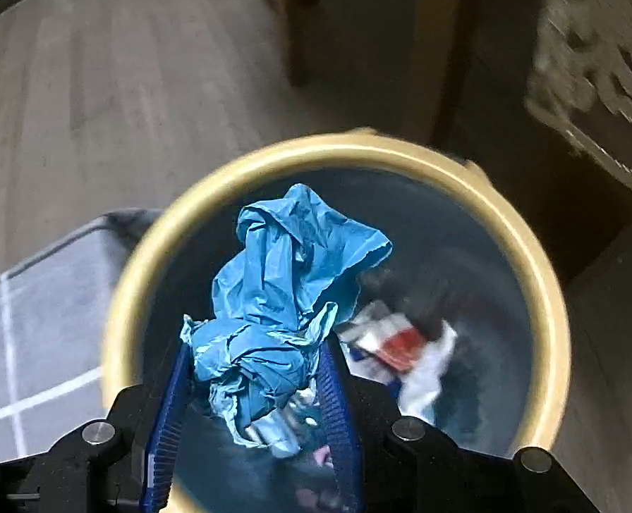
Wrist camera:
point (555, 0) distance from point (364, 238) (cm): 15.3
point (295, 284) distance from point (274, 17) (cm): 78.7
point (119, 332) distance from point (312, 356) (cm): 16.8
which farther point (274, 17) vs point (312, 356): point (274, 17)
